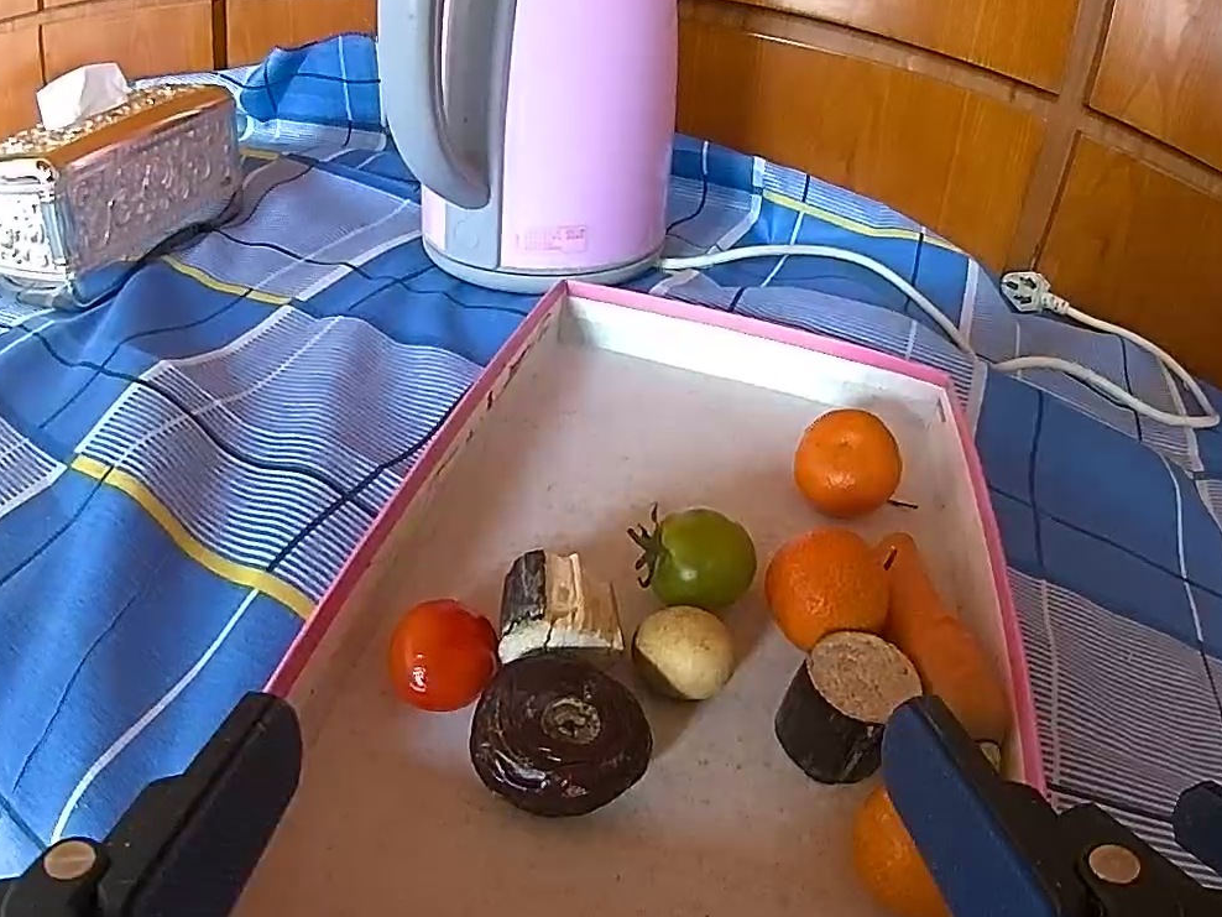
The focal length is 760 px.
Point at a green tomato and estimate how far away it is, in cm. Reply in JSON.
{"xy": [695, 556], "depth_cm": 21.6}
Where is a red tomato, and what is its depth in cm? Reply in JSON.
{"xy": [442, 645], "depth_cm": 18.6}
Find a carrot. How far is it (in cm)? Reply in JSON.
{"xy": [922, 628], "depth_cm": 20.5}
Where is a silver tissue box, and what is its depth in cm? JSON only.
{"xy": [71, 203], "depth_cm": 33.1}
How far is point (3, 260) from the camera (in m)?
0.354
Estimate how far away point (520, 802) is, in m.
0.166
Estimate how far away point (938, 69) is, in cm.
43.9
